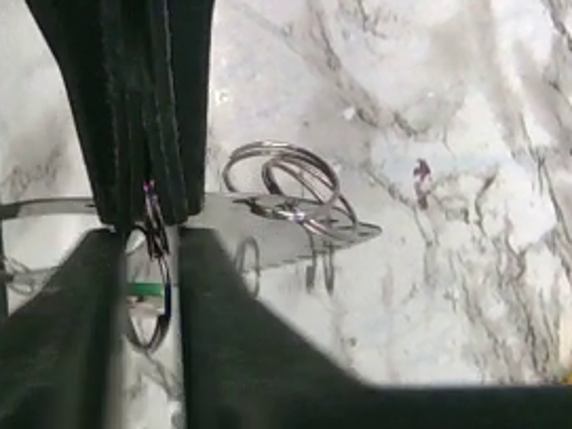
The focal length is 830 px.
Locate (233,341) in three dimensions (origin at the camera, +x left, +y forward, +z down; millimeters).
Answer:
(6, 93, 14)

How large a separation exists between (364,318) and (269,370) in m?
0.335

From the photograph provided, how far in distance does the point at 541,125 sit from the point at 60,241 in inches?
9.88

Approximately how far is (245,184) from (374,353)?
10.2 centimetres

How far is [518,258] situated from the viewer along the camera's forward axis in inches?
17.02

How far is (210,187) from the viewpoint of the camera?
0.405 m

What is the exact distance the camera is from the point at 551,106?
0.443 meters

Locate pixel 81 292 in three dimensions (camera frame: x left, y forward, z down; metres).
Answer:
(0.029, 0.114, 0.011)

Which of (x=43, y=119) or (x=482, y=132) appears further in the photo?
(x=482, y=132)

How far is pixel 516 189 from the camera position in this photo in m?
0.435

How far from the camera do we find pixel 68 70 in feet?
0.373

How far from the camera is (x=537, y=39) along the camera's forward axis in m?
0.445

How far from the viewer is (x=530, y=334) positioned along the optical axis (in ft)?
1.411

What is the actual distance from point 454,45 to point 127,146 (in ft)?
1.115

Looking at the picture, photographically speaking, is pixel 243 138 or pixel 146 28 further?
pixel 243 138

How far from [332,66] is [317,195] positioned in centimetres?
6.7

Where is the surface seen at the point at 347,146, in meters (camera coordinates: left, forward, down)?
(-0.030, 0.420, -0.034)

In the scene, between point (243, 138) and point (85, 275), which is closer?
point (85, 275)

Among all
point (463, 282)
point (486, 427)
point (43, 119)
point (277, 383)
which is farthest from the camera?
point (463, 282)

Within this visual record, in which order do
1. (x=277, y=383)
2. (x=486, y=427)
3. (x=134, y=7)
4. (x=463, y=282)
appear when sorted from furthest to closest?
1. (x=463, y=282)
2. (x=134, y=7)
3. (x=277, y=383)
4. (x=486, y=427)

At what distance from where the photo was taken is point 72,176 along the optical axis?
39.3 cm

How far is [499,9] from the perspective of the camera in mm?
442
